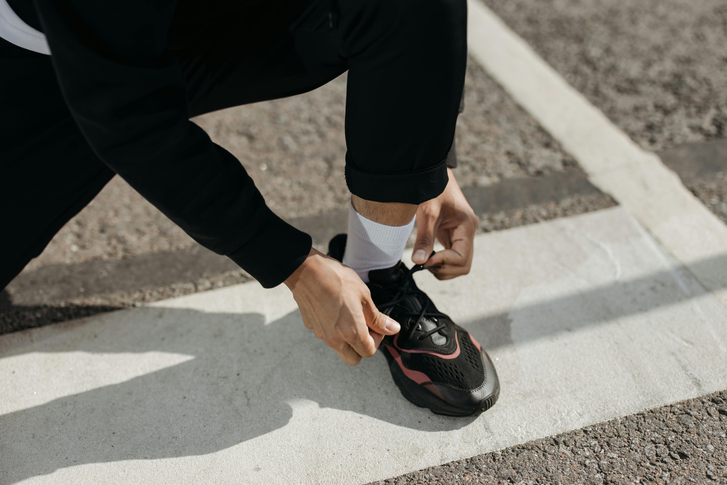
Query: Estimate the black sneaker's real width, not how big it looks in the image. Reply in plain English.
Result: The black sneaker has a width of 3.8 in.
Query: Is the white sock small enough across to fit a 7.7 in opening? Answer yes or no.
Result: Yes
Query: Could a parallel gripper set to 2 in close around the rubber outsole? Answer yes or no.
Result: No
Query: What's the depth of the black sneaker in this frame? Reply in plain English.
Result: In camera coordinates, the black sneaker has a depth of 35.5 in.
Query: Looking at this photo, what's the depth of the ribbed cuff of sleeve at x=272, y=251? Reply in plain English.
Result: The image puts the ribbed cuff of sleeve at x=272, y=251 at a depth of 30.4 in.
